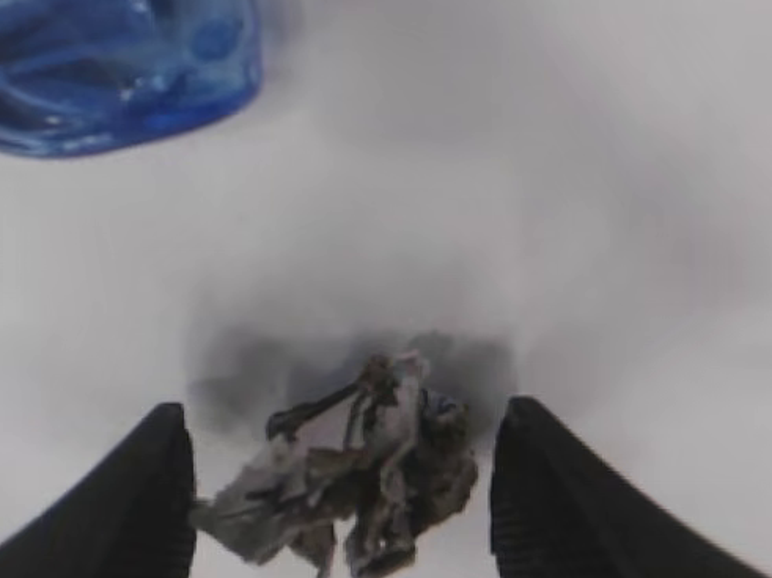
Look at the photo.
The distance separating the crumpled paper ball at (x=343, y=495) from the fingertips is 1.5 cm.
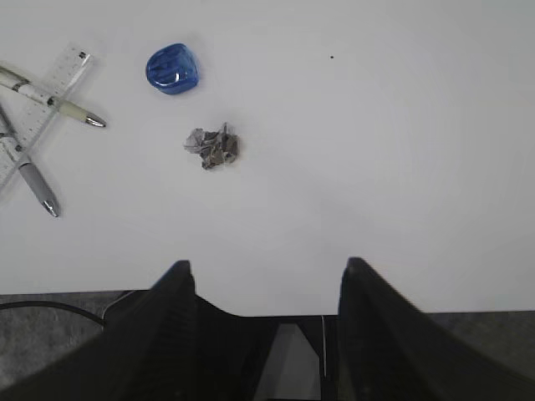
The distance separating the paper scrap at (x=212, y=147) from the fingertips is 21.9 cm.
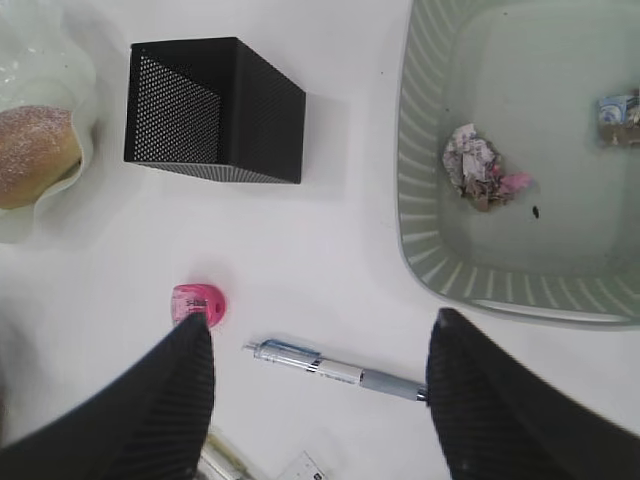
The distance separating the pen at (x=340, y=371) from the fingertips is 24.5 cm.
